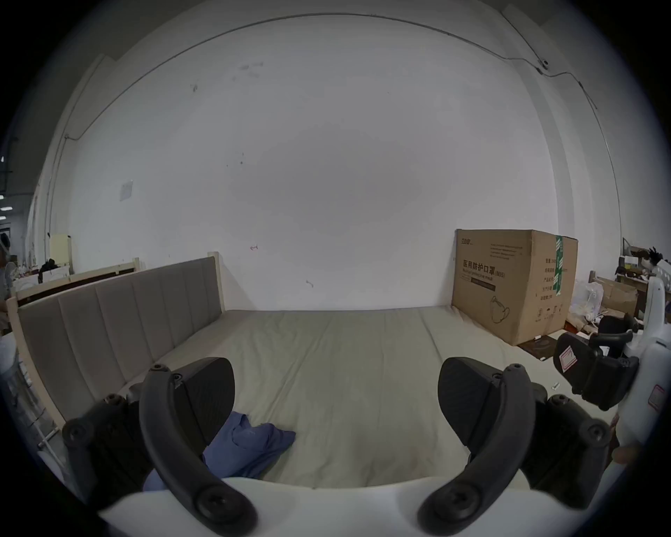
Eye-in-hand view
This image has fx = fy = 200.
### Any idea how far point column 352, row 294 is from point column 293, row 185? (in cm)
It's about 73.4cm.

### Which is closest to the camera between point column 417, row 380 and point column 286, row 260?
That would be point column 417, row 380.

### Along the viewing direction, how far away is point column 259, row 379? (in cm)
About 54.1cm from the camera.

